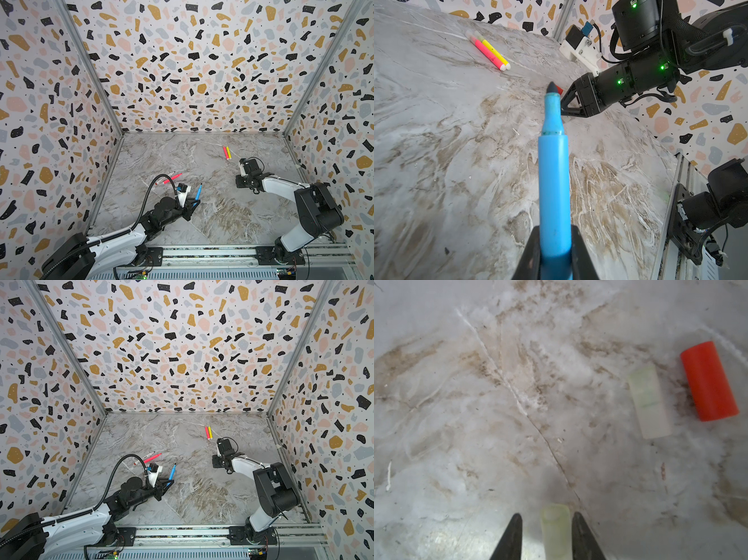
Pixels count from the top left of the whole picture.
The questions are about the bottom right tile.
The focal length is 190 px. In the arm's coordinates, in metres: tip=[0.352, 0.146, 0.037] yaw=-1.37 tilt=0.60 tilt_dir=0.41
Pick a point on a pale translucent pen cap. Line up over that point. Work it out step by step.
Pale translucent pen cap: pixel (555, 540)
Spot straight below the gripper: (549, 507)
Error right in the image ≈ 0.003 m
Error up in the image ≈ -0.017 m
Image right, in the arm's axes = (cos(yaw), sin(yaw)) = (cos(-1.37), sin(-1.37)) = (0.199, -0.980)
Image up, in the arm's axes = (-sin(yaw), cos(yaw)) = (0.980, 0.199)
Move = error right × image right + error up × image up = 0.003 × (0.199, -0.980) + (-0.017) × (0.980, 0.199) = (-0.016, -0.006) m
Target = tip + move = (0.352, 0.146) + (-0.016, -0.006) = (0.336, 0.140) m
Distance to move = √((-0.016)² + (-0.006)²) = 0.017 m
Lined up before moving (within 0.02 m)? 0.017 < 0.02, so yes
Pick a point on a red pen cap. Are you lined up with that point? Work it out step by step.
Red pen cap: pixel (707, 381)
Spot straight below the gripper: (549, 507)
Error right in the image ≈ 0.084 m
Error up in the image ≈ 0.068 m
Image right, in the arm's axes = (cos(yaw), sin(yaw)) = (cos(-1.37), sin(-1.37)) = (0.199, -0.980)
Image up, in the arm's axes = (-sin(yaw), cos(yaw)) = (0.980, 0.199)
Move = error right × image right + error up × image up = 0.084 × (0.199, -0.980) + 0.068 × (0.980, 0.199) = (0.083, -0.069) m
Target = tip + move = (0.352, 0.146) + (0.083, -0.069) = (0.435, 0.077) m
Distance to move = √(0.083² + (-0.069)²) = 0.108 m
Lined up (within 0.02 m)? 0.108 ≥ 0.02, so no
